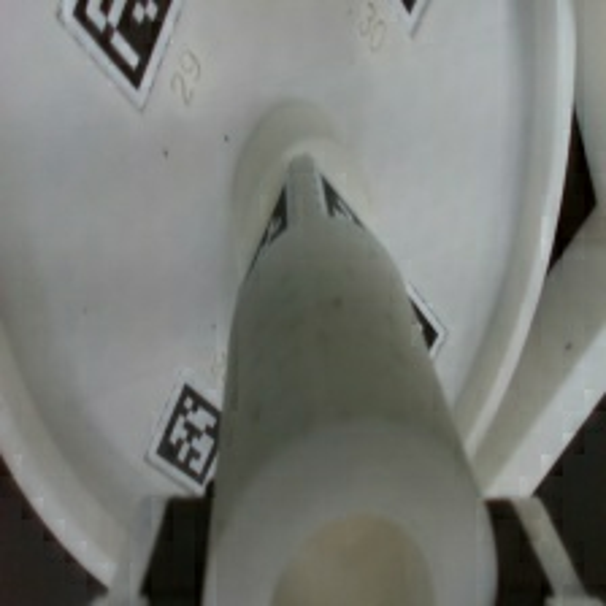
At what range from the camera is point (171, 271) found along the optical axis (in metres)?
0.14

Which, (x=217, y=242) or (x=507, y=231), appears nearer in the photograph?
(x=217, y=242)

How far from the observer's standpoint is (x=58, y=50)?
4.70 inches

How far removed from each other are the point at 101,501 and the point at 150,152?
7.4 cm

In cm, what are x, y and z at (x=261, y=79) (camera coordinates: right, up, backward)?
(-1.5, 3.9, -13.5)

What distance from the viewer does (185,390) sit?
155 mm

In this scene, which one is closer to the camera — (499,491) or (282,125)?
(282,125)

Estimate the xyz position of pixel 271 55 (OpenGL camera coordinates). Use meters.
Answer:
(-0.011, 0.043, -0.134)

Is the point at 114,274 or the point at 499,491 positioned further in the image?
the point at 499,491

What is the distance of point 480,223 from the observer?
0.17 meters

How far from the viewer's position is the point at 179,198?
0.14m

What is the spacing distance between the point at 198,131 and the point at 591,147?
0.518 feet

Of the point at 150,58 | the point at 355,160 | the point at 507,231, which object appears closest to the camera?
the point at 150,58

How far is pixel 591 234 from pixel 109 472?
0.20 metres

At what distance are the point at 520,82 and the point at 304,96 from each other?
0.265ft

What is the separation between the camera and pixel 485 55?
6.00 inches

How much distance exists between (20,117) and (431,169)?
133 millimetres

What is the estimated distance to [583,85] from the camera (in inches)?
6.61

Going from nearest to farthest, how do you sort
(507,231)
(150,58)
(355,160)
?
(150,58) → (355,160) → (507,231)

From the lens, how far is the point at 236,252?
146 millimetres

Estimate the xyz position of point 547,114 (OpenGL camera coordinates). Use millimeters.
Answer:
(87, 37, -155)

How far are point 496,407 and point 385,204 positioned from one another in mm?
72

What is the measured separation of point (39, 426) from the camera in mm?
143
